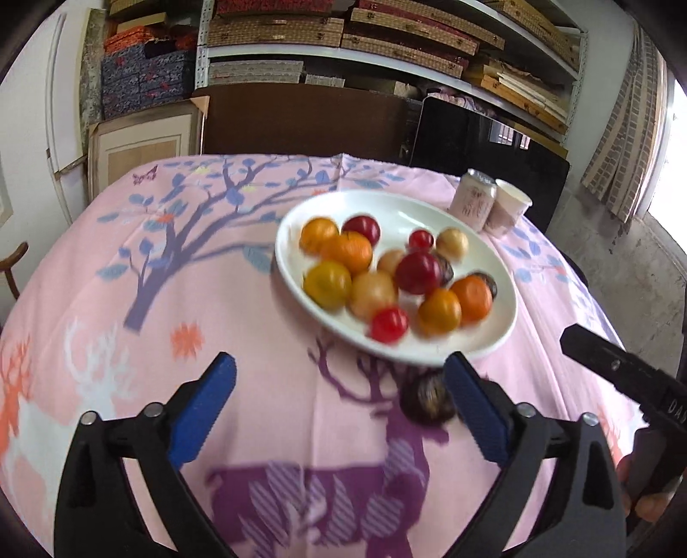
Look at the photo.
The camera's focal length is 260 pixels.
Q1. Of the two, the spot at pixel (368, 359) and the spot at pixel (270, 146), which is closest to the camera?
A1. the spot at pixel (368, 359)

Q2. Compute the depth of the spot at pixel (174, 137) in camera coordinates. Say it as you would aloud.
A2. seventy-nine centimetres

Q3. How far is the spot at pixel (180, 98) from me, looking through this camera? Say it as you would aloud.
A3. seventy-nine centimetres

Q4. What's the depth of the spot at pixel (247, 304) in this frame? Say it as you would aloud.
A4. twenty-two centimetres

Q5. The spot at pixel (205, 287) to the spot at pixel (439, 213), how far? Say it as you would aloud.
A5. thirty centimetres

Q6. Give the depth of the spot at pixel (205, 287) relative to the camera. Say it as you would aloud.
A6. twenty-two centimetres

